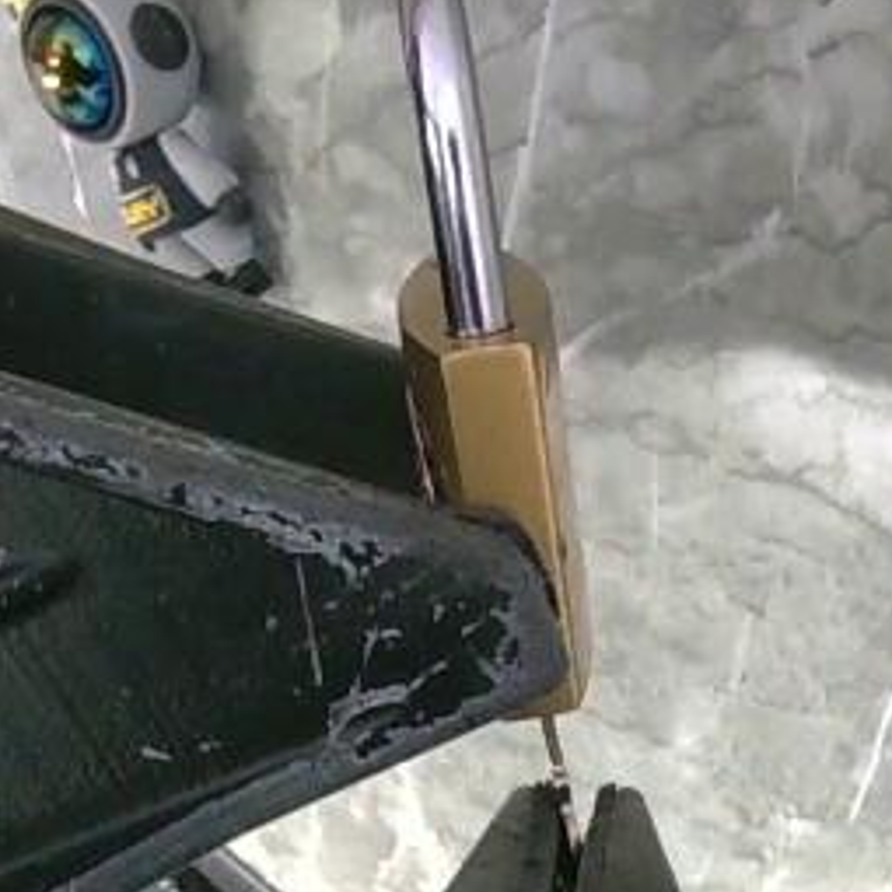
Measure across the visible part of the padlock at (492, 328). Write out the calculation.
Physical size ≈ 1.1 cm
Opposite edges: (402, 340), (551, 321)
Apparent size = sqrt((551 - 402)^2 + (340 - 321)^2) = 150 px
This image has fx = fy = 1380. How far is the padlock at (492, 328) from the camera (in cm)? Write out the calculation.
Distance = focal length * physical size / apparent size = 1380 * 1.1 / 150 = 10.1 cm
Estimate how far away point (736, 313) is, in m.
0.157
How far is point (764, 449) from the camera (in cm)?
16.3
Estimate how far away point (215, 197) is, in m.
0.212
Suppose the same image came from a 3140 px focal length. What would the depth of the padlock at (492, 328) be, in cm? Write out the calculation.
Distance = focal length * physical size / apparent size = 3140 * 1.1 / 150 = 23.0 cm
